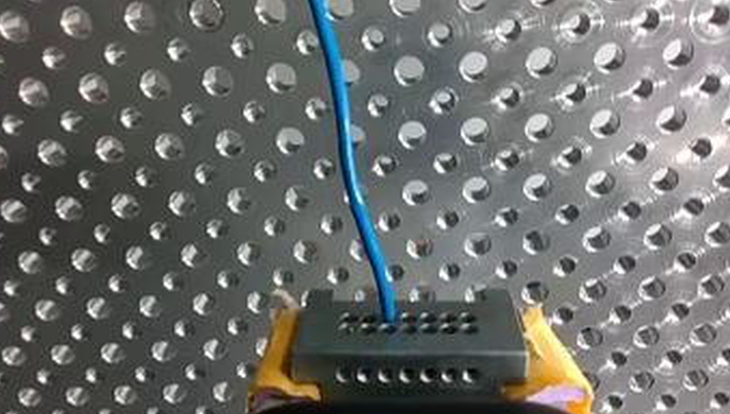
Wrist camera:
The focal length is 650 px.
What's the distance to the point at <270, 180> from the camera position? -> approx. 22.0 cm
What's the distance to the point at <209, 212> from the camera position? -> approx. 22.6 cm
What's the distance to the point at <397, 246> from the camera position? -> approx. 22.5 cm
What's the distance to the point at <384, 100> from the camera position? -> approx. 20.7 cm
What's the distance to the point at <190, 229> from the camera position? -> approx. 23.0 cm
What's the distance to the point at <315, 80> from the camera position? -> approx. 20.5 cm
